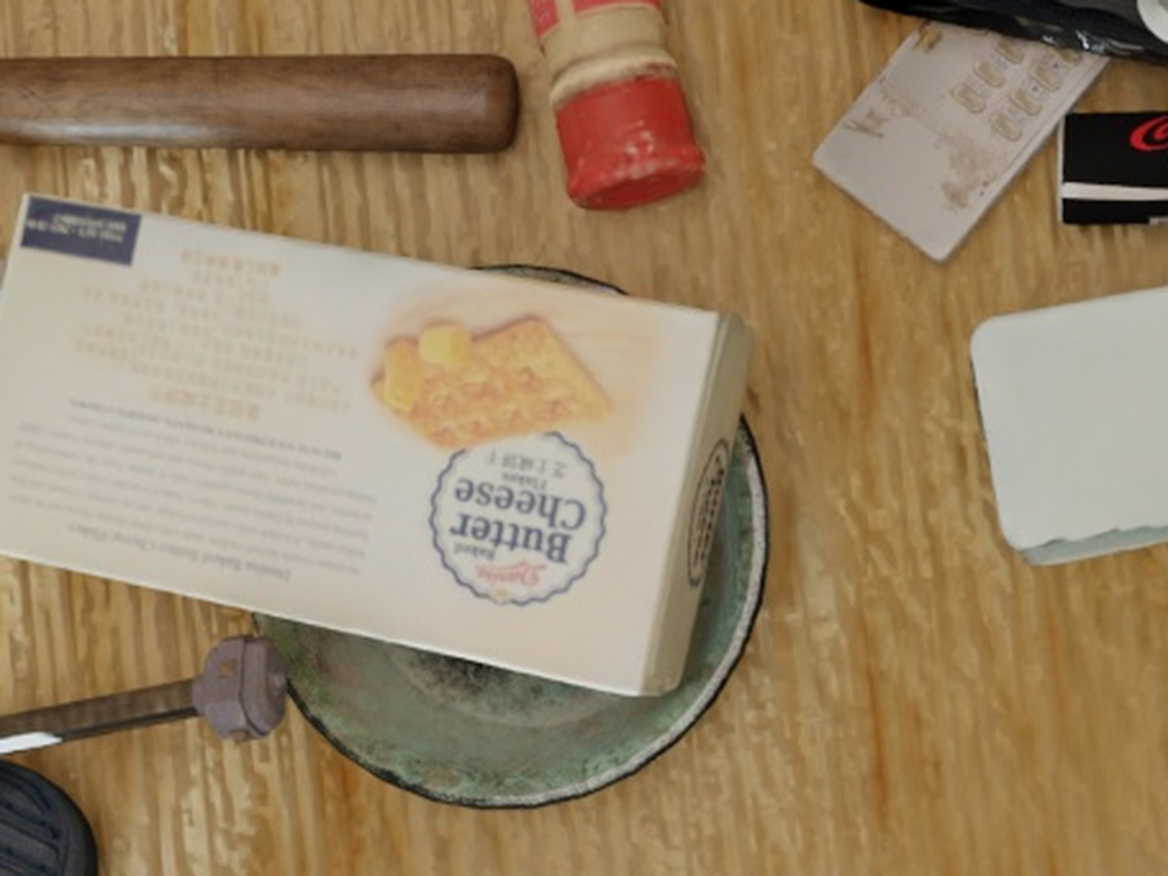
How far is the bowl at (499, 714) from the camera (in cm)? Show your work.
Opposite edges: (292, 704), (771, 508)
Actual size ≈ 15.3 cm
Size in the image = √((771 − 292)² + (704 − 508)²) = 518 px
Focal length ≈ 2360 px
Depth = focal length × actual size / size in the image = 2360 × 15.3 / 518 = 69.7 cm
